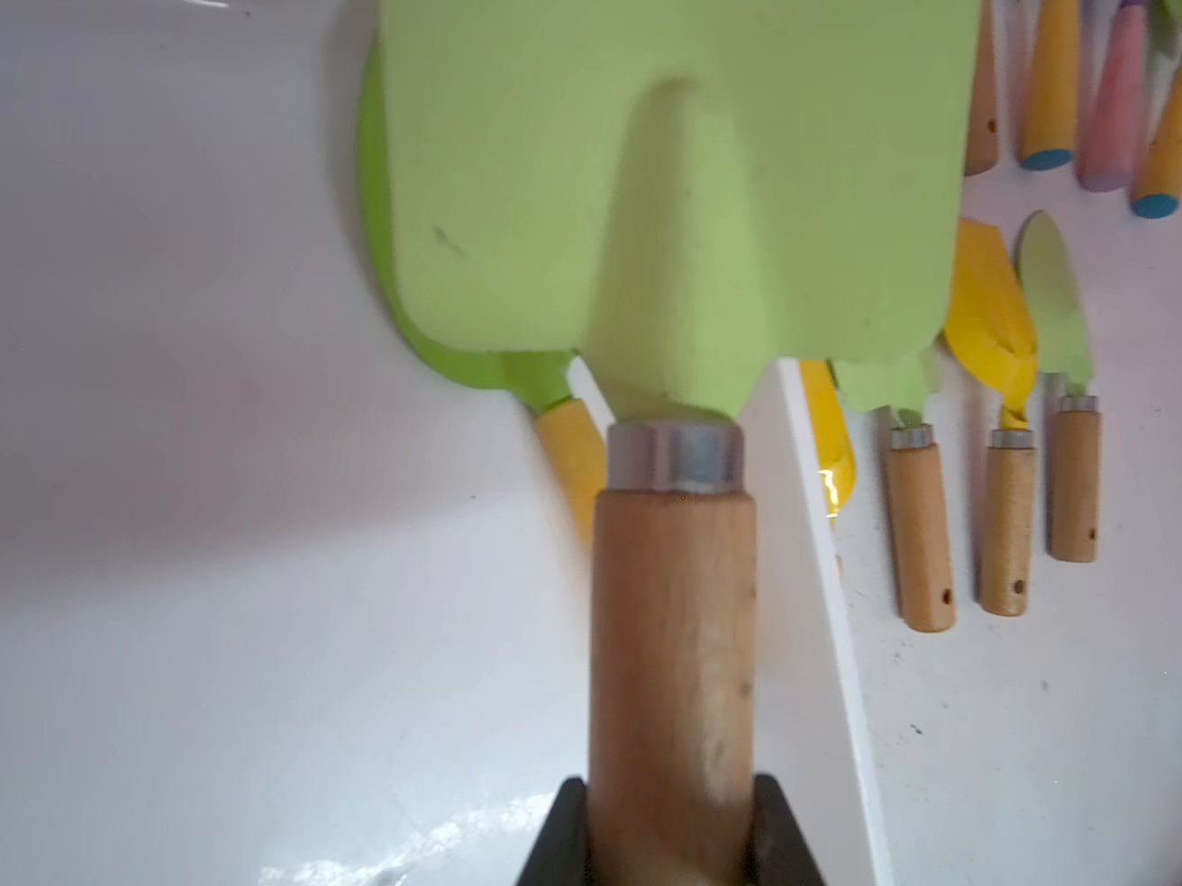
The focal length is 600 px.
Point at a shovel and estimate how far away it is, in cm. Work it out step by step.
Position in the image: (1043, 259)
Endpoints: (1045, 213), (1083, 561)
Size in pixels = √((1083 - 1045)² + (561 - 213)²) = 350 px
True size ≈ 19.2 cm
Distance from the camera = focal length × true size / size in pixels = 600 × 19.2 / 350 = 32.9 cm
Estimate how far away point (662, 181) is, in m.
0.08
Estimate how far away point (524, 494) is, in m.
0.19
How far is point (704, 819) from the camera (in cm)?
7.5
